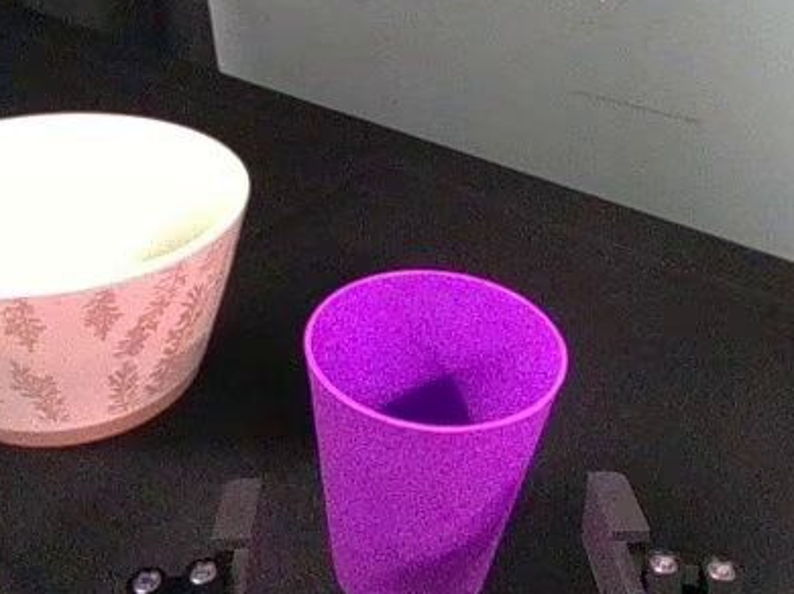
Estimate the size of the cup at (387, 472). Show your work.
Physical size ≈ 9.6 cm
Edge pixels: (342, 588), (465, 276)
Size in pixels = √((465 − 342)² + (588 − 276)²) = 335 px
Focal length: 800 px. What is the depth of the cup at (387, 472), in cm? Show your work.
Distance = focal length × physical size ÷ size in pixels = 800 × 9.6 ÷ 335 = 22.9 cm
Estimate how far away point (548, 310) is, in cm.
36.3
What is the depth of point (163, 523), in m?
0.25
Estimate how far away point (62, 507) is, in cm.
25.4
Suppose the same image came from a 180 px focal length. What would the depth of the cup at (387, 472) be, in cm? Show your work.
Distance = focal length × physical size ÷ size in pixels = 180 × 9.6 ÷ 335 = 5.2 cm
